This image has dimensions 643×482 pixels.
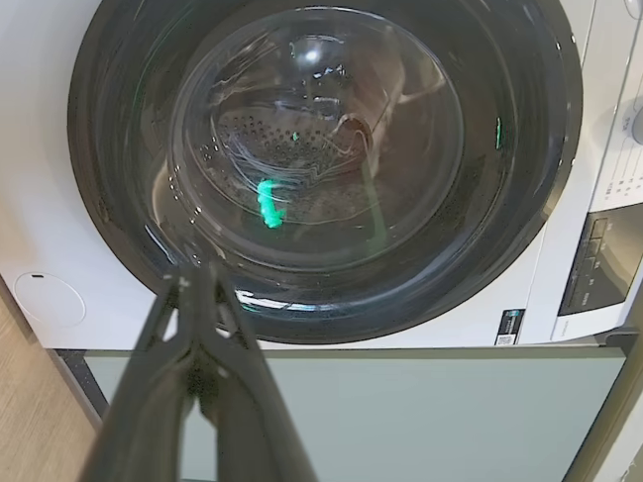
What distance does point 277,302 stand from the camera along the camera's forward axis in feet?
1.989

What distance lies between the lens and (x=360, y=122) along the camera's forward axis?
512 millimetres

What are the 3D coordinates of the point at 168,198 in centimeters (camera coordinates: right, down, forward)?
(-16.8, -4.7, 52.0)

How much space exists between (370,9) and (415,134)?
141mm

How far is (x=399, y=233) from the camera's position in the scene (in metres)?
0.582

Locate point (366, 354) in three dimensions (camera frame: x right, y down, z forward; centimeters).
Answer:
(6.0, 16.2, 73.4)

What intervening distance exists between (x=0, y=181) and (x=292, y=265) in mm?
372

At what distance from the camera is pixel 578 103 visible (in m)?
0.468

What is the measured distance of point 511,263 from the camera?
579mm

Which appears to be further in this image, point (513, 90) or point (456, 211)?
point (456, 211)

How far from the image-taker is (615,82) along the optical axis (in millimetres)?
515

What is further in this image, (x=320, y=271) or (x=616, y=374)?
(x=616, y=374)

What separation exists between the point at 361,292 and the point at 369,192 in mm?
123

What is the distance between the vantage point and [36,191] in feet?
1.731

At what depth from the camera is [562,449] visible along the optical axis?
2.990ft

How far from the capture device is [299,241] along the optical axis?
23.17 inches

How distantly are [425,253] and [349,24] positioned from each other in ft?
0.878

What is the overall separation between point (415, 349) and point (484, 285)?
0.566ft

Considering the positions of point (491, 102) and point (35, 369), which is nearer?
point (491, 102)

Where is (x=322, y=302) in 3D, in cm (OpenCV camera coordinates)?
(-0.1, 7.4, 61.0)

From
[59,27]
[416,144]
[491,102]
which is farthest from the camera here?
[416,144]

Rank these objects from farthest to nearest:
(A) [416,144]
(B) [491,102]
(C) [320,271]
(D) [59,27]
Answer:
(C) [320,271] > (A) [416,144] > (B) [491,102] > (D) [59,27]

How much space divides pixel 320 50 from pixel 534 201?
0.260 meters
